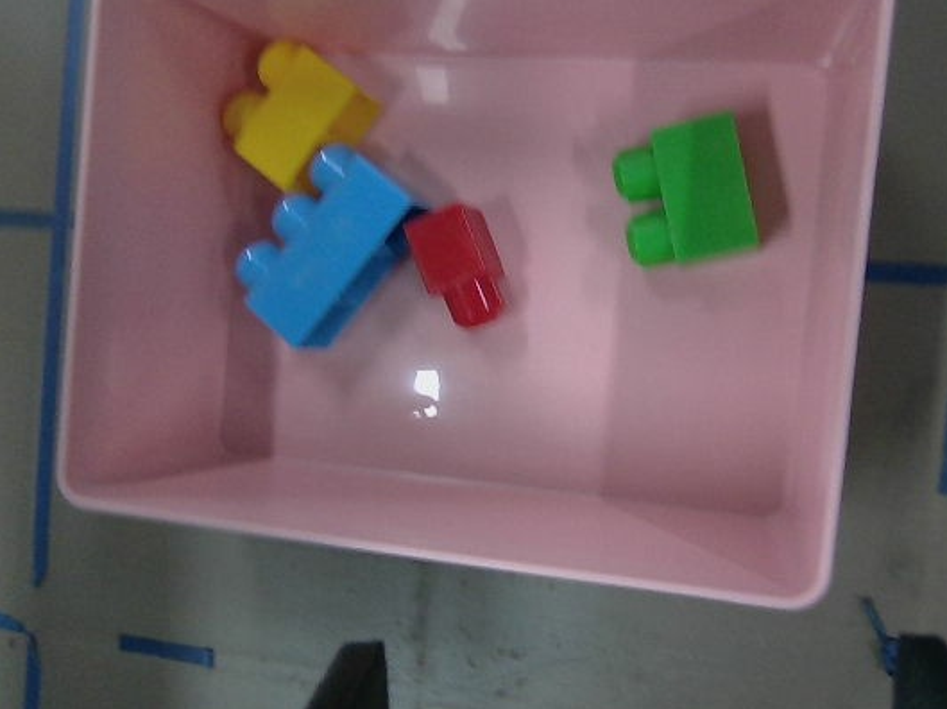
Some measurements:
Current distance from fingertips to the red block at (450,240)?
I estimate 26.8cm.

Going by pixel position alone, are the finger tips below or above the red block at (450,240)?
The finger tips appear below the red block at (450,240) in the picture.

